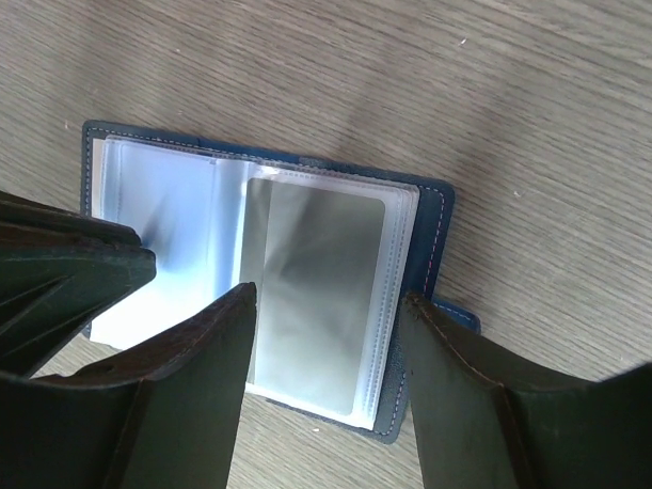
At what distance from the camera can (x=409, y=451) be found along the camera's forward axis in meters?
0.168

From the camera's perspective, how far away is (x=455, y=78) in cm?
13.7

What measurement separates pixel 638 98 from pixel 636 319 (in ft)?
0.230

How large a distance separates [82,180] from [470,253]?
169 millimetres

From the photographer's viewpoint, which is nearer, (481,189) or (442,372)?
(442,372)

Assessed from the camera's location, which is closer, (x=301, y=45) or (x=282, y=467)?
(x=301, y=45)

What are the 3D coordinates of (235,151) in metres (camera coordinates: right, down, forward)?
(-0.035, -0.037, 0.164)

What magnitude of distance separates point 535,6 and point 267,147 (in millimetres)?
100

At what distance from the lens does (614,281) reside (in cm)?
13.4

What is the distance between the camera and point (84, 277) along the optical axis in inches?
5.56

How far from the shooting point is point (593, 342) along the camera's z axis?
0.458ft

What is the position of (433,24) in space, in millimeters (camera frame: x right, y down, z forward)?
(35, -72, 136)

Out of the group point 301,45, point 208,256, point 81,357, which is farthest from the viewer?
point 81,357

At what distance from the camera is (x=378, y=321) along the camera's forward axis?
0.156 meters

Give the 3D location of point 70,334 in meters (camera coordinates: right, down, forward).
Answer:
(-0.089, 0.031, 0.145)

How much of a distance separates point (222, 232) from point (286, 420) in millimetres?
88

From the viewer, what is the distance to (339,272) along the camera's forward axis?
6.13 inches

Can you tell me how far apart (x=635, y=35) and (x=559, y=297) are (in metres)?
0.083

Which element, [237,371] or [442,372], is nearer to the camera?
[442,372]

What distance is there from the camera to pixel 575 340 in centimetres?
14.1

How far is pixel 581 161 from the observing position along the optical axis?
0.131 meters

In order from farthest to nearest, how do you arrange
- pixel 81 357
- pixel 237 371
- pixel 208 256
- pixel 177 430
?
pixel 81 357, pixel 208 256, pixel 237 371, pixel 177 430

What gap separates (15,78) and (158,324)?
0.426 feet
